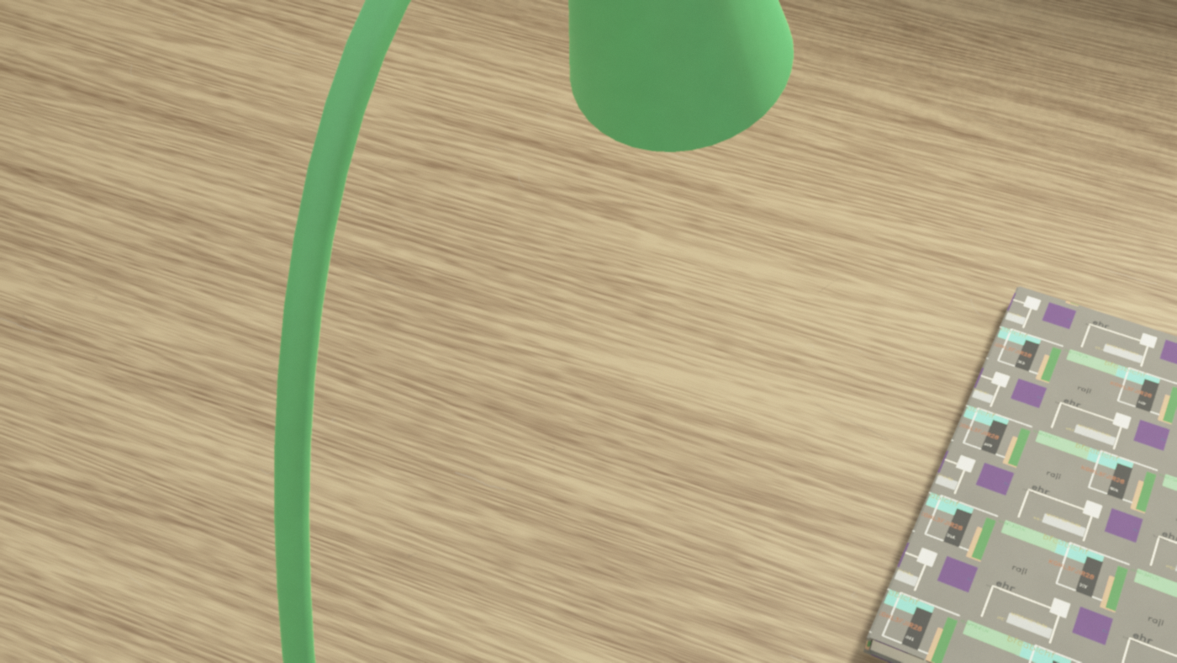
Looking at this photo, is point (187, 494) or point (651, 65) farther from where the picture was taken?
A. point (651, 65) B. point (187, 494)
B
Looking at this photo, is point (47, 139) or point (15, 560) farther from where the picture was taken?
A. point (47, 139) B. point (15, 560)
A
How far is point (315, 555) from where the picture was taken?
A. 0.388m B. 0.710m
B
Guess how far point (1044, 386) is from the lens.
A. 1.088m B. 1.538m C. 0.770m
C
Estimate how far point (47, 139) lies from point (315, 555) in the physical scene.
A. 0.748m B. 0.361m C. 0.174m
B
